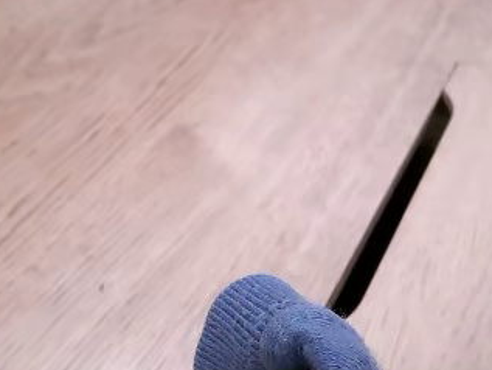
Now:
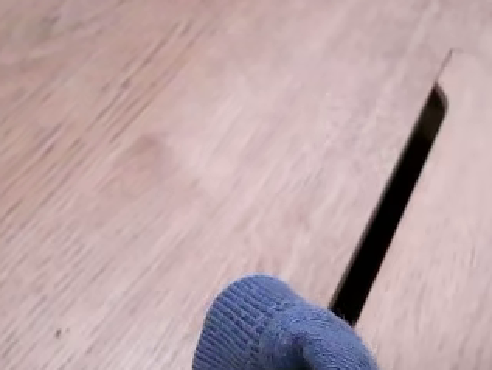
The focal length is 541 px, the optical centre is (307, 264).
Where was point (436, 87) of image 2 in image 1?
[443, 94]
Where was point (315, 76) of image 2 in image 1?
[333, 81]
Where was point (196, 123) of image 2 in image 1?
[225, 117]
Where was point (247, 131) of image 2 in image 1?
[271, 125]
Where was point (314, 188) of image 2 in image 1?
[330, 176]
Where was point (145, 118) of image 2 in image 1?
[179, 112]
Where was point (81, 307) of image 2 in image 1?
[122, 266]
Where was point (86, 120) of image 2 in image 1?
[126, 111]
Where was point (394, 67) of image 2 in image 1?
[406, 75]
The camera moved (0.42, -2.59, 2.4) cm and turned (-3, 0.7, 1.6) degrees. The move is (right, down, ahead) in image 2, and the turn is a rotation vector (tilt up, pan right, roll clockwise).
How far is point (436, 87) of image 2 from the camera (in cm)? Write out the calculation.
Match in image 1: (443, 94)
Lens distortion: small
Without the rotation = (443, 94) rotated by (3, -0.7, -1.6) degrees = (433, 59)
Parallax in y = 59 - 87 = -28 px
Pixels from centre = 59 - 264 = -205 px
Depth = (focal length · move down - pixels from centre · move ahead) / parallax = (541 · (-2.59) - (-205) · 2.4) / (-28) = (-1401.19 - (-492)) / (-28) = -909.19 / (-28) = 32.5 cm
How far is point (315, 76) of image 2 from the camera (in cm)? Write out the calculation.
Match in image 1: (333, 81)
Lens distortion: small
Without the rotation = (333, 81) rotated by (3, -0.7, -1.6) degrees = (321, 48)
Parallax in y = 48 - 76 = -28 px
Pixels from centre = 48 - 264 = -216 px
Depth = (focal length · move down - pixels from centre · move ahead) / parallax = (541 · (-2.59) - (-216) · 2.4) / (-28) = (-1401.19 - (-518.4)) / (-28) = -882.79 / (-28) = 31.5 cm
